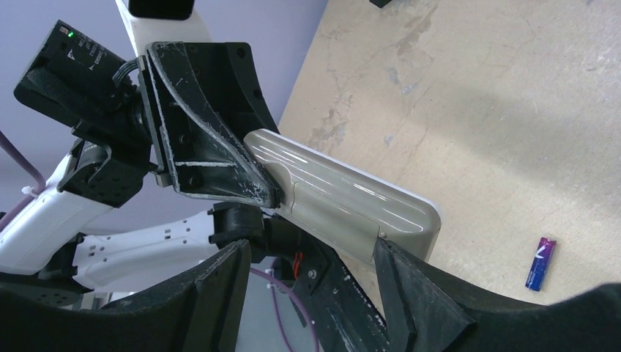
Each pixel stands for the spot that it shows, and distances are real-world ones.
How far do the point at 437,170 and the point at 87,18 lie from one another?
0.596 meters

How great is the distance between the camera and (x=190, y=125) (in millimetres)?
212

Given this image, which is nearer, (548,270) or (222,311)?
(222,311)

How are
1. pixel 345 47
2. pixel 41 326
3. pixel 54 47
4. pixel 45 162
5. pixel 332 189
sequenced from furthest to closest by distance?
1. pixel 45 162
2. pixel 345 47
3. pixel 54 47
4. pixel 332 189
5. pixel 41 326

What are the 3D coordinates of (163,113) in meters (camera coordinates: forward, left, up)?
(0.202, 0.097, 0.043)

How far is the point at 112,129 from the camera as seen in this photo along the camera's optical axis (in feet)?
0.883

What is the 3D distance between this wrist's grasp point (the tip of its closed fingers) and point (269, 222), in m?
0.376

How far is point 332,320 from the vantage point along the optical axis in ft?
1.456

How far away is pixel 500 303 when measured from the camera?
0.063 m

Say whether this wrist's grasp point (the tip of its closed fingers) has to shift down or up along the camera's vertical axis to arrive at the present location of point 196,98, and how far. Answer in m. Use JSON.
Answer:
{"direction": "up", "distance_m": 0.077}

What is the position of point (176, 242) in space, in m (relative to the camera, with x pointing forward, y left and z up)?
(0.441, 0.195, -0.086)

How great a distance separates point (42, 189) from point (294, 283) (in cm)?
36.4

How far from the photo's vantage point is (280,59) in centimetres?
67.6

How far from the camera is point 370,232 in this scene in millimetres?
153

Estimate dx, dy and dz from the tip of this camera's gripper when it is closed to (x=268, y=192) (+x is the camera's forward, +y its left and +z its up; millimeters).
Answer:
(32, 25, 19)

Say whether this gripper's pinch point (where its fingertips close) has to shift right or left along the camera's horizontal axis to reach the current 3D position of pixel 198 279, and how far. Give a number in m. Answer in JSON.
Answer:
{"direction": "left", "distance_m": 0.031}

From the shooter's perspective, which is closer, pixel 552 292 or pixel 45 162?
pixel 552 292

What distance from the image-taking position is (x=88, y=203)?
0.324 meters

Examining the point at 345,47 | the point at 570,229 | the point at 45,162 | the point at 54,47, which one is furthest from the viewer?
the point at 45,162

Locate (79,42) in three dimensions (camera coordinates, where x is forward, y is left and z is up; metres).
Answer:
(0.234, 0.176, 0.102)

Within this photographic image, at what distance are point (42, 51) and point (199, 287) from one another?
0.245 metres

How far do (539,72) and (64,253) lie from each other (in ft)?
1.928

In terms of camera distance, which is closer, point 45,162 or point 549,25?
point 549,25

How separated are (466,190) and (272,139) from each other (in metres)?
0.225

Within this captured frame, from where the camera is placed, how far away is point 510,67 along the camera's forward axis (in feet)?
1.005

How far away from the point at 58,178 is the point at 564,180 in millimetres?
465

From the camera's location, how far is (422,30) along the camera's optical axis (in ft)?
1.348
